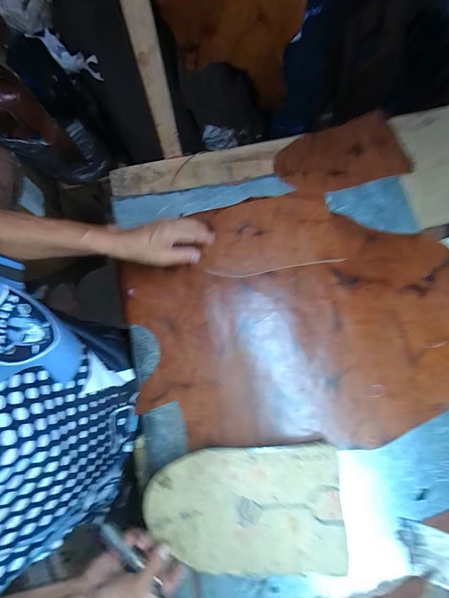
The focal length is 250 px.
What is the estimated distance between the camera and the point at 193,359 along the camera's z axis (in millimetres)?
460

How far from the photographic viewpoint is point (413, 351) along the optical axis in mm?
474

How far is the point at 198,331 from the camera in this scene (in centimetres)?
47.1

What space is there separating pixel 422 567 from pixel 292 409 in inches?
12.02

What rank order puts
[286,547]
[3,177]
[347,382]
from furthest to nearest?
[3,177] → [347,382] → [286,547]

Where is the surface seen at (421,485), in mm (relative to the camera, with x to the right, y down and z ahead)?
(341, 323, 430)

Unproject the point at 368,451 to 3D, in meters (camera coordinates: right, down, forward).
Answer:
(0.252, 0.268, 0.435)

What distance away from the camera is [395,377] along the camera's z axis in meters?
0.462

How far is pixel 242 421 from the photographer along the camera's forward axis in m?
0.436

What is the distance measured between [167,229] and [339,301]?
352mm

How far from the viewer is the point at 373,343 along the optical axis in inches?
18.75

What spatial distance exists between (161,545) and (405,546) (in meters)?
0.393

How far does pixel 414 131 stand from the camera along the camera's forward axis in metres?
0.580

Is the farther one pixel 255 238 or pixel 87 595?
pixel 255 238

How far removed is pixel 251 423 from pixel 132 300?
31.2 centimetres

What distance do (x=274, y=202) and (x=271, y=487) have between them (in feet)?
1.690

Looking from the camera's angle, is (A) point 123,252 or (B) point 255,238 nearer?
(A) point 123,252

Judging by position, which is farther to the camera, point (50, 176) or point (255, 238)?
point (50, 176)

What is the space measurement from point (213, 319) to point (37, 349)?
0.284 metres

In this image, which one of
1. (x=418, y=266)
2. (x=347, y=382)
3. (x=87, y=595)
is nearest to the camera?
(x=87, y=595)

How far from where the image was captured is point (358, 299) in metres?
0.494

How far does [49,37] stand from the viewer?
903mm

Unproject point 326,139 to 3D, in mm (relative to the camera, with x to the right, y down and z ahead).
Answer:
(228, -358, 557)
